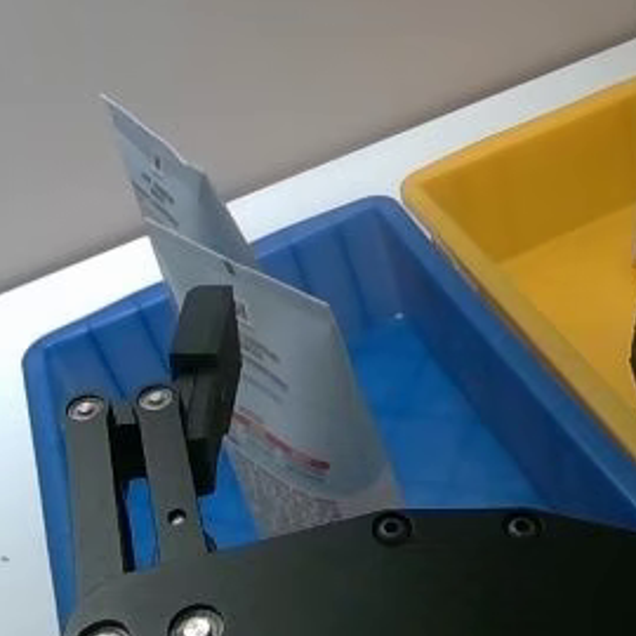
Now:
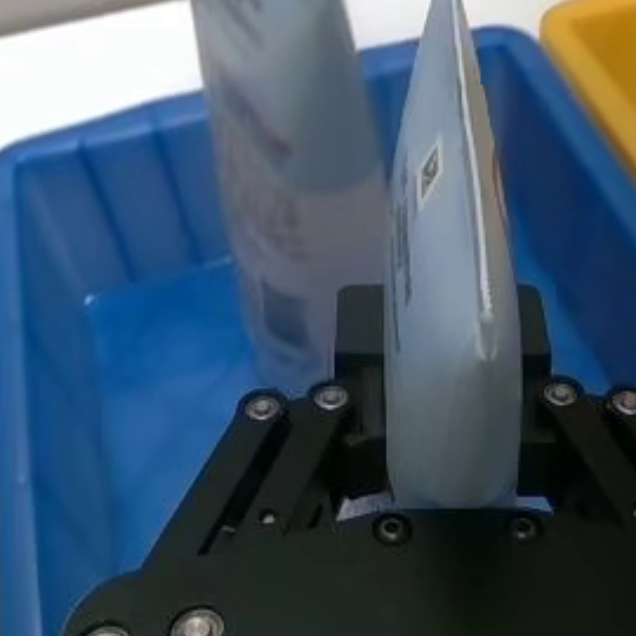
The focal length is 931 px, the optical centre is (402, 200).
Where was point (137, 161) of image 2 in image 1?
[129, 333]
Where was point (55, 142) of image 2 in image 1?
[70, 330]
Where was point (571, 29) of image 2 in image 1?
[422, 190]
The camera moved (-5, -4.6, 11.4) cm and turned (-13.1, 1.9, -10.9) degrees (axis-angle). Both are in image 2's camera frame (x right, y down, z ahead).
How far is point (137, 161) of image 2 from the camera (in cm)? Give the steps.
In image 1: (129, 333)
Lens distortion: small
Corrected for the turn = (129, 333) rotated by (13.1, -1.9, 10.9) degrees = (95, 63)
Parallax in y = 63 − 161 = -98 px
Pixels from centre = 63 − 200 = -137 px
Depth = (focal length × move down − pixels from centre × move ahead) / parallax = (931 × (-4.6) − (-137) × 11.4) / (-98) = (-4282.6 − (-1561.8)) / (-98) = -2720.8 / (-98) = 27.8 cm
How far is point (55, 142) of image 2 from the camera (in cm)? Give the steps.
In image 1: (70, 330)
Lens distortion: small
Corrected for the turn = (70, 330) rotated by (13.1, -1.9, 10.9) degrees = (36, 48)
Parallax in y = 48 − 142 = -94 px
Pixels from centre = 48 − 200 = -152 px
Depth = (focal length × move down − pixels from centre × move ahead) / parallax = (931 × (-4.6) − (-152) × 11.4) / (-94) = (-4282.6 − (-1732.8)) / (-94) = -2549.8 / (-94) = 27.1 cm
